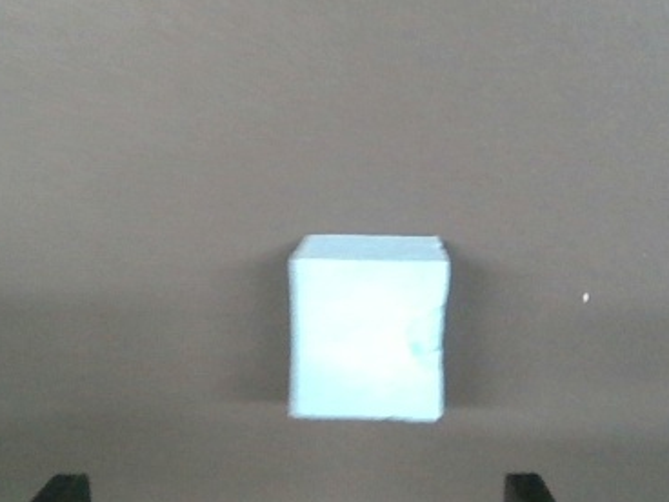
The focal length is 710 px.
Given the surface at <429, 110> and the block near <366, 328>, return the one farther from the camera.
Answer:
the surface at <429, 110>
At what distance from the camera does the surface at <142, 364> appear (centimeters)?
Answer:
That's 33.5 centimeters.
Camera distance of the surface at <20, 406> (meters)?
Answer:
It's about 0.342 meters away.
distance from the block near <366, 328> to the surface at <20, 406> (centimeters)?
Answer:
Roughly 19.0 centimeters.
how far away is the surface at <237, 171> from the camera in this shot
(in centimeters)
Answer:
31.8 centimeters.
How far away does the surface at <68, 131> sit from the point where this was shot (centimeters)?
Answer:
Looks like 31.8 centimeters.
